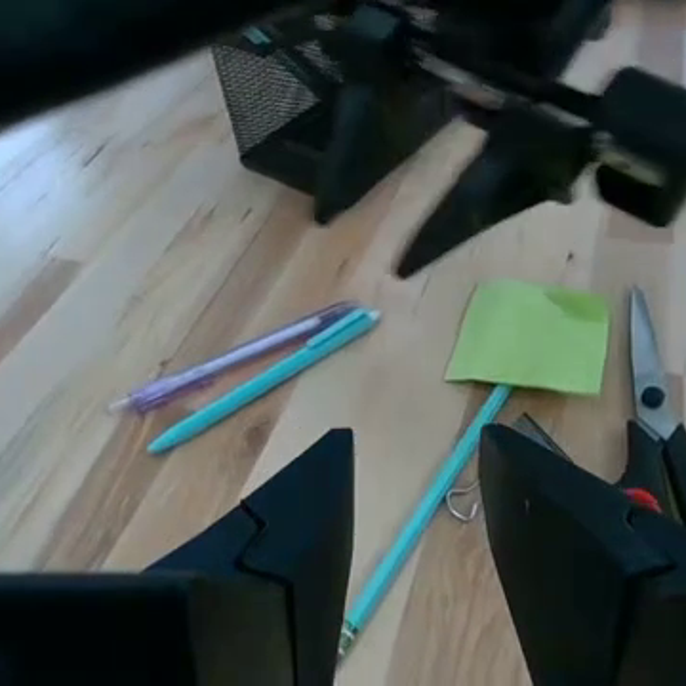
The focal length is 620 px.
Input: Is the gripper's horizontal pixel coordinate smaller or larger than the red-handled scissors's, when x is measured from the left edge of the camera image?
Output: smaller
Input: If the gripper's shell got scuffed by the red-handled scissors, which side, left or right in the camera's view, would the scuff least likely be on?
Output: left
